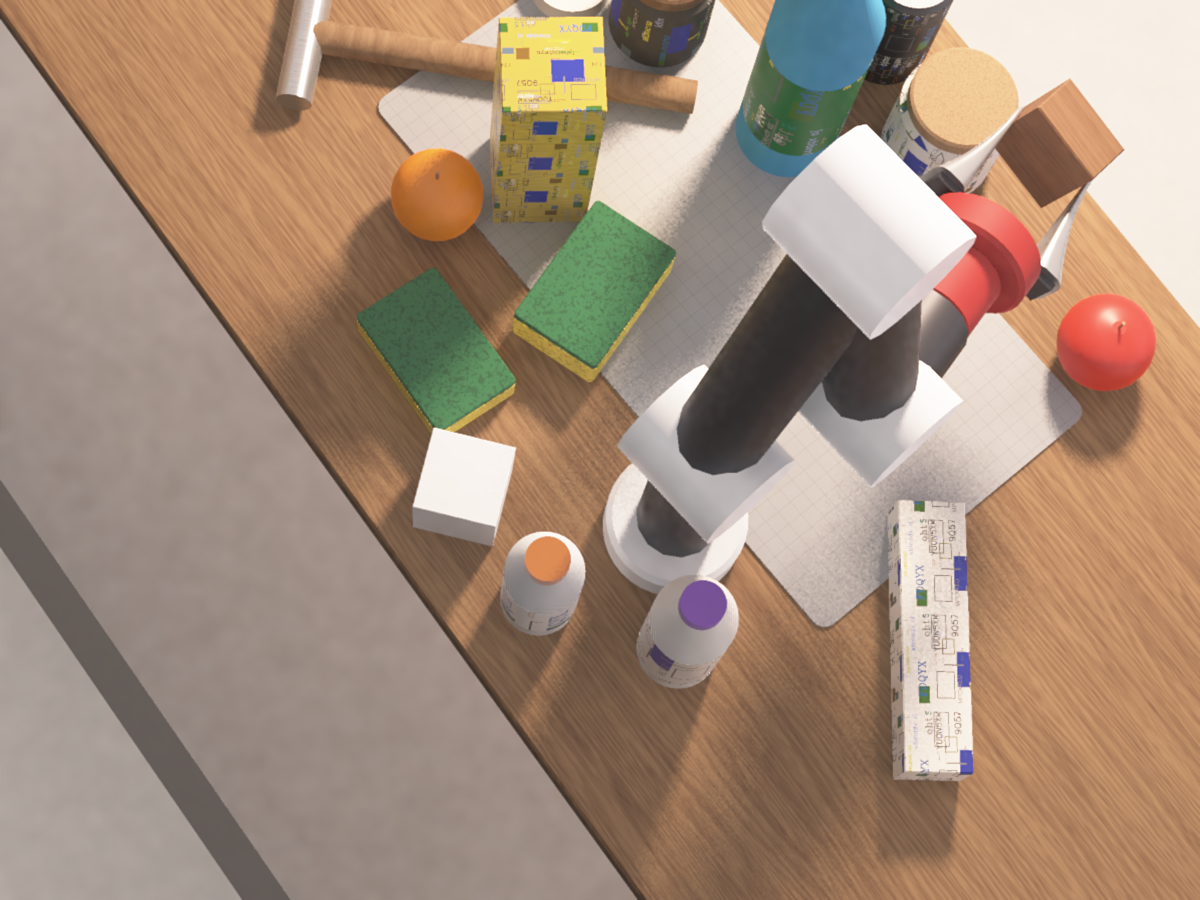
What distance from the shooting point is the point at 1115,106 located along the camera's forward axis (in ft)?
8.549

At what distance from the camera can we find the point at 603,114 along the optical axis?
4.786 feet

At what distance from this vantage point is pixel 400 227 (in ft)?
5.351

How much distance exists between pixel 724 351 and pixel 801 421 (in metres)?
0.330

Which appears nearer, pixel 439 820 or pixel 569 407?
pixel 569 407

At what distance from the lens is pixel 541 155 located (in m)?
1.519

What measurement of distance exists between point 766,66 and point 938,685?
0.439m

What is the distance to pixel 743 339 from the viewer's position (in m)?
1.259

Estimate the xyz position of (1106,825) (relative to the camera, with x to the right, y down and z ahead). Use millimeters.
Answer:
(351, 260, 1551)

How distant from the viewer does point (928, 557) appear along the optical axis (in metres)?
1.550

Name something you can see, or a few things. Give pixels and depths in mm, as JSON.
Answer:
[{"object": "bottle", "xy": [687, 631], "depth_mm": 1434}]

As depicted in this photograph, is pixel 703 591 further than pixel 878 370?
Yes

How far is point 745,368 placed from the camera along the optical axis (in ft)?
4.148

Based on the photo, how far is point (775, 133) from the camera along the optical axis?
1598 millimetres

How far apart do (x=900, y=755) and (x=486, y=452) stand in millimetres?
350

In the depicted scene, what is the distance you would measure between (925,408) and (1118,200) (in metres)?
1.349

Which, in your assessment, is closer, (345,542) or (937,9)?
(937,9)

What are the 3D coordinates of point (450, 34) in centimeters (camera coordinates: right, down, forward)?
(-11.2, -31.1, 167.6)
